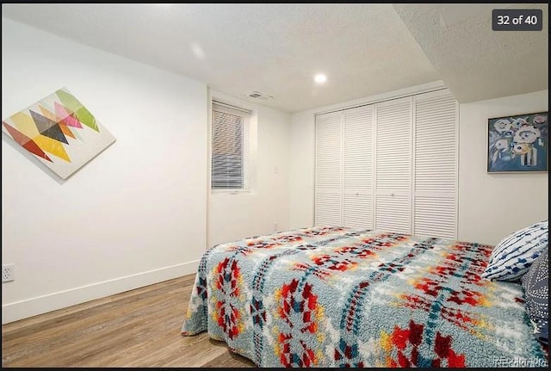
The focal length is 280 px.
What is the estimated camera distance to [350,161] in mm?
4090

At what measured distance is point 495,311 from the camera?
1.03 meters

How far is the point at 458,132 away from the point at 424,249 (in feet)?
6.36

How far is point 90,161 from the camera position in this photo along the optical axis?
256 centimetres

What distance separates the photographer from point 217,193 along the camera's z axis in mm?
3744

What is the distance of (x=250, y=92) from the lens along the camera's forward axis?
12.2 ft

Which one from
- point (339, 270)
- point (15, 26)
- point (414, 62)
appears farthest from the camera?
point (414, 62)

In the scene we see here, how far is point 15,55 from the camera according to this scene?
7.07ft

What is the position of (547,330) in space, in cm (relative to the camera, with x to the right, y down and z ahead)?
(85, 45, 87)

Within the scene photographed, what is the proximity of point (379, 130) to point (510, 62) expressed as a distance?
1812 millimetres

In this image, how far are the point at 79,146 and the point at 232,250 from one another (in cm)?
175

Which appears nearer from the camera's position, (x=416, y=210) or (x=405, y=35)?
(x=405, y=35)

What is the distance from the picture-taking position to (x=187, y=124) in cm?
329

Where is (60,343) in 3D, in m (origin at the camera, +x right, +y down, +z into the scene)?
(-1.43, 1.05, 1.85)

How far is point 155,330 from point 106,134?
5.93 feet

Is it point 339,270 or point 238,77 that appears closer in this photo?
point 339,270

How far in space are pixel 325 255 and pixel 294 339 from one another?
1.81 ft

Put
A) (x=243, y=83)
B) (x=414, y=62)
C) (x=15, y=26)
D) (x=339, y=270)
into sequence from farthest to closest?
1. (x=243, y=83)
2. (x=414, y=62)
3. (x=15, y=26)
4. (x=339, y=270)

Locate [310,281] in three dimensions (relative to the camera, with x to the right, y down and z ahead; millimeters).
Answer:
(177, 489, 1409)

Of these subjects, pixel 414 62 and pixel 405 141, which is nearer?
pixel 414 62

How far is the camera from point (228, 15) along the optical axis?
2043 millimetres

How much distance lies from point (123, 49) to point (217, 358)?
270 cm

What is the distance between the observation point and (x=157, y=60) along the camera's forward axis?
280 centimetres
